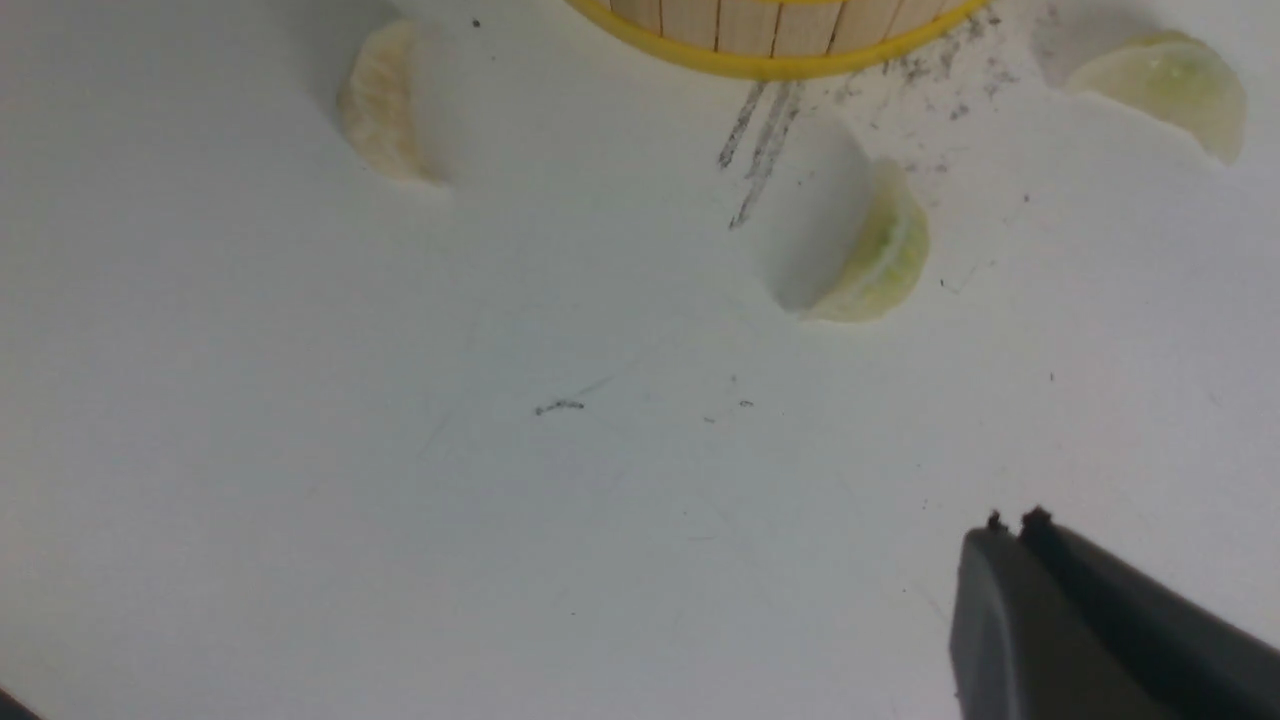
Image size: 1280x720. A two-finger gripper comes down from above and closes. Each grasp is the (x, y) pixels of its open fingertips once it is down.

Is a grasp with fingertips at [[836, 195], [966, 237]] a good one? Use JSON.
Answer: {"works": true}

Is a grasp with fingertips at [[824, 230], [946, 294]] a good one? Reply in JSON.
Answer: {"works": true}

